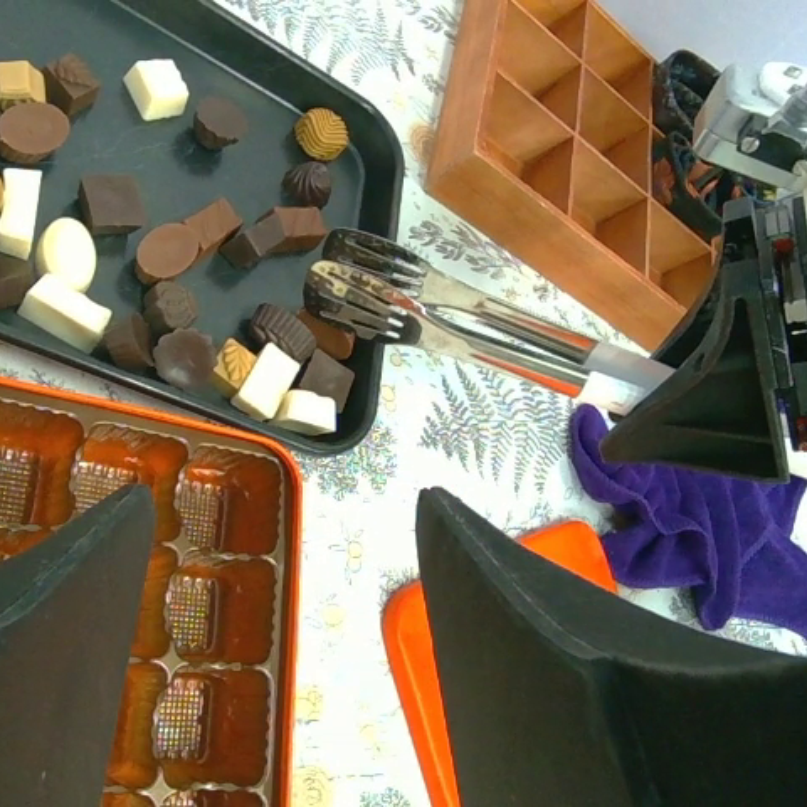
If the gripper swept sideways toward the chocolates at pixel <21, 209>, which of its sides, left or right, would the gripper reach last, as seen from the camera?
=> left
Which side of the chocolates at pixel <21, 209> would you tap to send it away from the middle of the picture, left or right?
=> right
